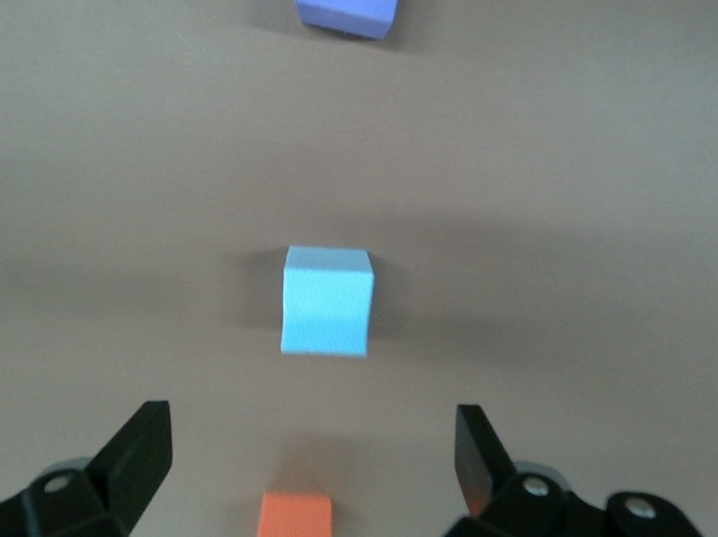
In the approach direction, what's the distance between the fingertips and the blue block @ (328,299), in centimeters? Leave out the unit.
16.1
